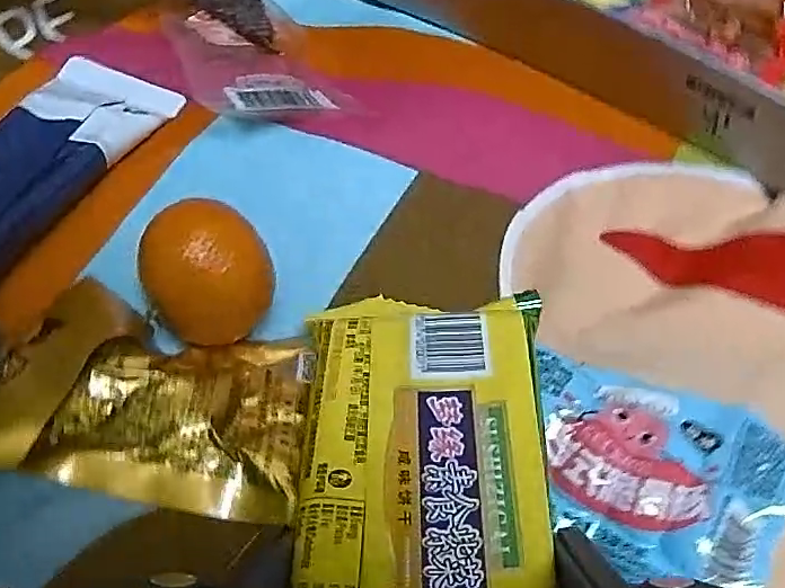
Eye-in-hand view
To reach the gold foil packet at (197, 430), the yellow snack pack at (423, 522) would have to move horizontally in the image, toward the left.
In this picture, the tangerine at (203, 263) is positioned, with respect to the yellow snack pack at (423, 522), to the left.
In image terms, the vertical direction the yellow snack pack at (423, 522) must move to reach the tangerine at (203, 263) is up.
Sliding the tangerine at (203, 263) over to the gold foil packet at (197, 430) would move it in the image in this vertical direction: down.
